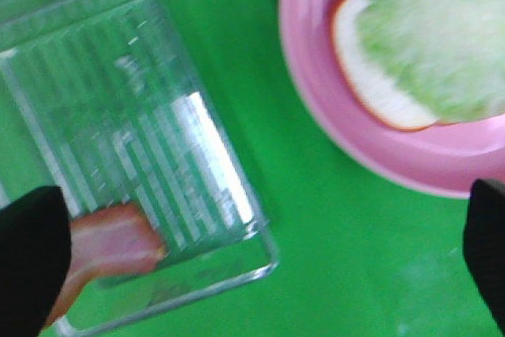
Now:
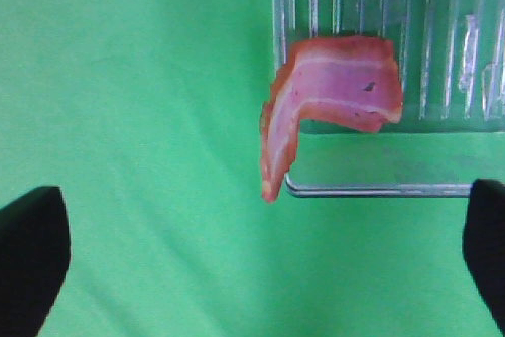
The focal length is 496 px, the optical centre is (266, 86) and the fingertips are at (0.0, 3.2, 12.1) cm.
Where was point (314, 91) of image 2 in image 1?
[93, 256]
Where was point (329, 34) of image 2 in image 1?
[87, 213]
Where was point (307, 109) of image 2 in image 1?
[92, 272]
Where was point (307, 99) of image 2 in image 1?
[89, 264]
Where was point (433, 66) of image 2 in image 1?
[172, 209]
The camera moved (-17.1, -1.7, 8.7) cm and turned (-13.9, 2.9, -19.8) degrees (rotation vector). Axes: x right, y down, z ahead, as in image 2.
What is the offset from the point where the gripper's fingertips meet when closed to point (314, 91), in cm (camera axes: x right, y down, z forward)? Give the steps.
In image 1: (93, 256)
Lens distortion: small
Corrected for the turn = (93, 256) rotated by (13.9, -2.9, 19.8) degrees = (45, 63)
Disparity in x = 45 - 314 = -269 px
Pixels from centre = 45 - 266 = -221 px
Depth = (focal length · move right - pixels from centre · move ahead) / disparity = (496 · (-17.1) - (-221) · 8.7) / (-269) = (-8481.6 - (-1922.7)) / (-269) = -6558.9 / (-269) = 24.4 cm
Right of the camera = (x - centre x) · depth / focal length = (314 - 266) · 24.4 / 496 = 2.4 cm
Down from the camera = (y - centre y) · depth / focal length = (91 - 86) · 24.4 / 496 = 0.2 cm
From the fingertips = (right, down, depth) - fingertips = (2.4, 0.2, 24.4) - (0.0, 3.2, 12.1) = (2.4, -3.0, 12.3) cm
If I closed now, would that point be between the fingertips? no
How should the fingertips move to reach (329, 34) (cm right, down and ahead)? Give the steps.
In image 1: (87, 213)
Lens distortion: small
Corrected for the turn = (87, 213) rotated by (13.9, -2.9, 19.8) degrees = (49, 22)
Disparity in x = 49 - 329 = -280 px
Pixels from centre = 49 - 266 = -217 px
Depth = (focal length · move right - pixels from centre · move ahead) / disparity = (496 · (-17.1) - (-217) · 8.7) / (-280) = (-8481.6 - (-1887.9)) / (-280) = -6593.7 / (-280) = 23.5 cm
Right of the camera = (x - centre x) · depth / focal length = (329 - 266) · 23.5 / 496 = 3.0 cm
Down from the camera = (y - centre y) · depth / focal length = (34 - 86) · 23.5 / 496 = -2.5 cm
From the fingertips = (right, down, depth) - fingertips = (3.0, -2.5, 23.5) - (0.0, 3.2, 12.1) = (3.0, -5.7, 11.4) cm
If I closed now, would that point be between the fingertips? no
